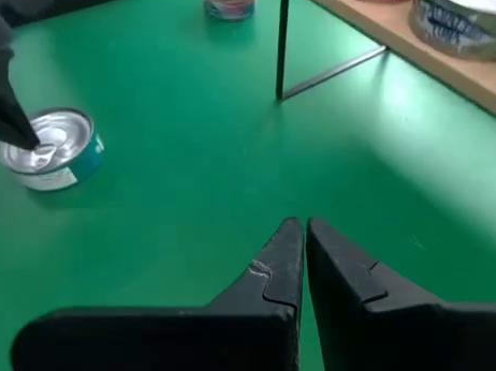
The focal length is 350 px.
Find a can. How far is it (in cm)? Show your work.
Pixel: (50, 167)
Edges: (17, 179), (93, 121)
Apparent size = sqrt((93 - 17)^2 + (179 - 121)^2) = 96 px
Actual size ≈ 8.3 cm
Depth = focal length * actual size / apparent size = 350 * 8.3 / 96 = 30.3 cm
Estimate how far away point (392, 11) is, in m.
0.263
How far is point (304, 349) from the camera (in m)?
0.254
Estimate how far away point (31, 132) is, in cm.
28.6
